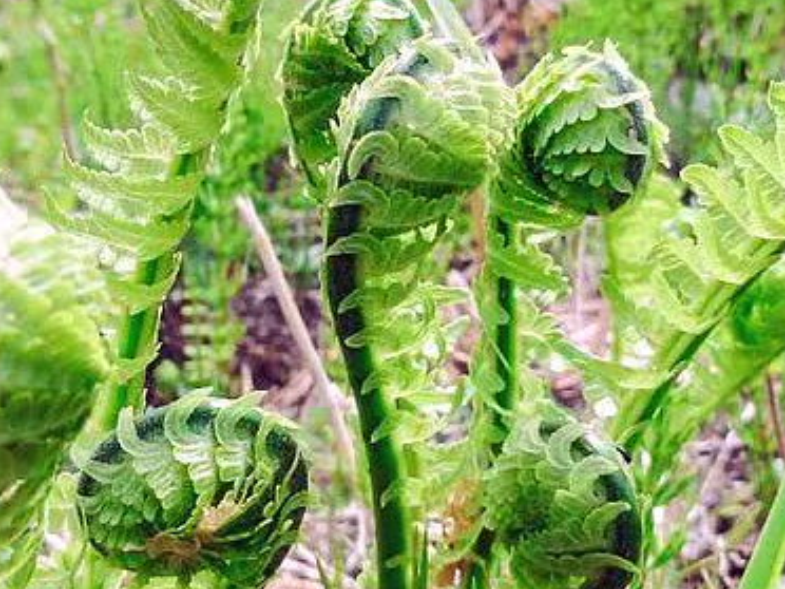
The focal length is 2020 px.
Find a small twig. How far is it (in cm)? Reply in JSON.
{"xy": [300, 332], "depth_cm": 52.1}
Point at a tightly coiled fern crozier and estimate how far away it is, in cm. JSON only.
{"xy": [387, 286], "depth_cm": 33.6}
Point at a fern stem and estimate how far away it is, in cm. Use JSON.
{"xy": [484, 539], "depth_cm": 36.1}
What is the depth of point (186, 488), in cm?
32.3
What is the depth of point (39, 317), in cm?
27.2
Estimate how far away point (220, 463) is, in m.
0.33
